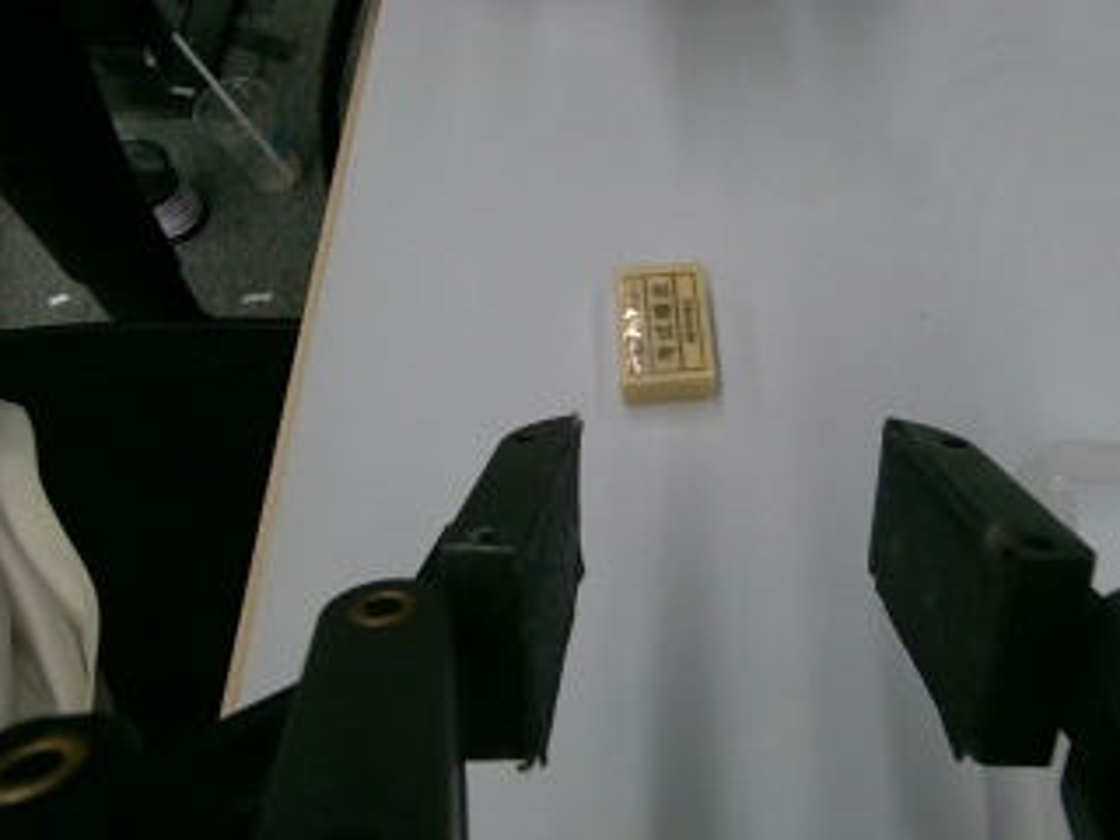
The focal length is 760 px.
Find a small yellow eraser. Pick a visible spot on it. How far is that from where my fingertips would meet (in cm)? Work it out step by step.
Where the fingertips would meet: at (713, 464), depth ≈ 11.2 cm
Small yellow eraser: at (666, 348), depth ≈ 18.3 cm
Forward = object depth − fingertip depth = 18.3 − 11.2 = 7.1 cm
Right of the fingertips ≈ -0.6 cm
Down from the fingertips ≈ -2.4 cm
Distance = √(forward² + right² + down²) = √(7.1² + (-0.6)² + (-2.4)²) = 7.5 cm
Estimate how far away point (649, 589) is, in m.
0.17
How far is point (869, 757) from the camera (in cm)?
16.0
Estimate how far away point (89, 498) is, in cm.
29.6
